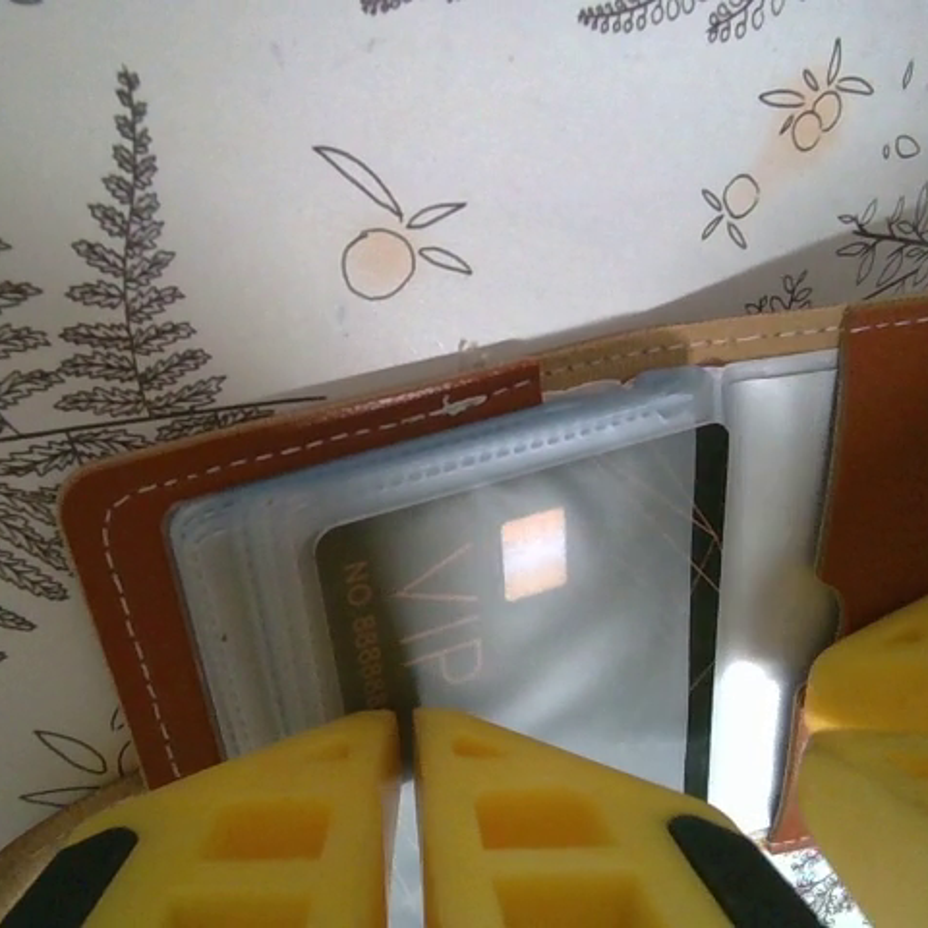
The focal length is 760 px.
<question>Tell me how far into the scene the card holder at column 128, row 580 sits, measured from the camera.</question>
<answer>Roughly 0.081m from the viewpoint.</answer>
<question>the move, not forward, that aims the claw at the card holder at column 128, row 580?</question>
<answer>0.030m left and 0.025m up in the gripper frame.</answer>
